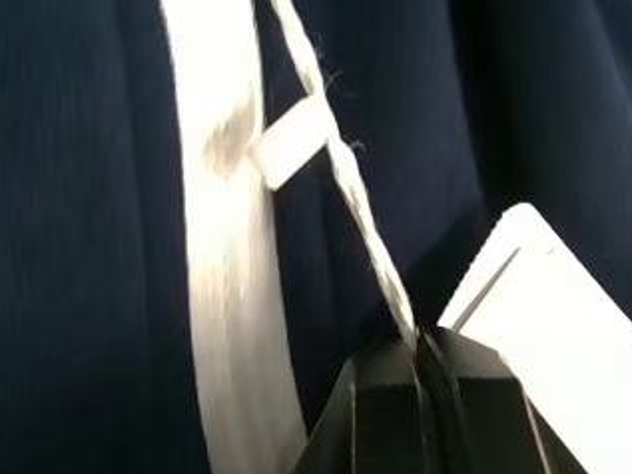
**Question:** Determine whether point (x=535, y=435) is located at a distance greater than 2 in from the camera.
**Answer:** Yes.

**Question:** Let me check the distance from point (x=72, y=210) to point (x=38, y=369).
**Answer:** Straight line: 0.7 in.

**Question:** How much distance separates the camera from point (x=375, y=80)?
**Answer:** Around 4.1 in.

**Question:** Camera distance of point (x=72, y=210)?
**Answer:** The camera is 3.4 in from point (x=72, y=210).

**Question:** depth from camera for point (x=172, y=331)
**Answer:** Looks like 3.6 in.

